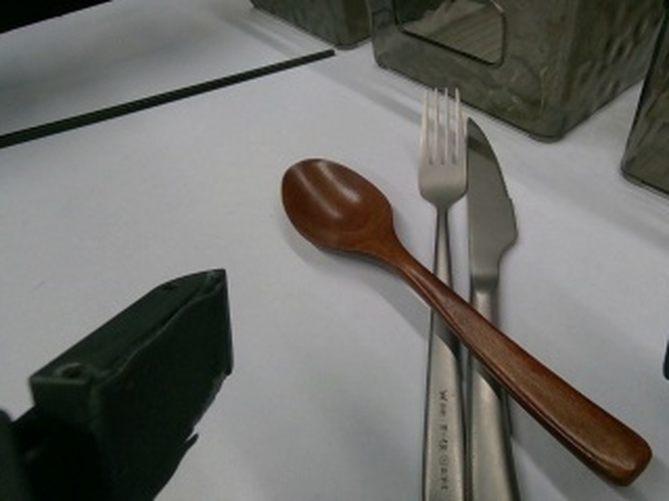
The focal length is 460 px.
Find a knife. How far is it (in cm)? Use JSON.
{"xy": [488, 193], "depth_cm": 21.1}
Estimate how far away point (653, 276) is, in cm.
17.2
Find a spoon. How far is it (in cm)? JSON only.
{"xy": [337, 209], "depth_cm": 19.3}
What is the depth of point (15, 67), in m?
0.382
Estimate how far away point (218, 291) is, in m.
0.085
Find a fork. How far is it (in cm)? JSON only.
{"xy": [442, 155], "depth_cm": 23.6}
